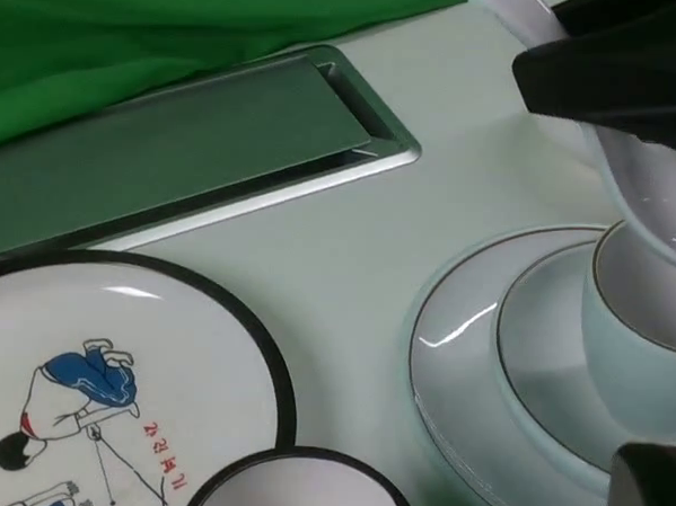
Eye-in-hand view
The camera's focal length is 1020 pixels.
Is the point at [47, 156] further away from the camera than the point at [143, 484]? Reply YES or NO.
YES
Please estimate how far the point at [160, 94] lies from the point at [486, 434]. Give it in mm. Answer in a sentence.
It's about 283 mm.
Measure the straight-line distance from the point at [498, 357] to the point at [235, 30]. Give it in mm. Tell me briefly.
Approximately 289 mm.
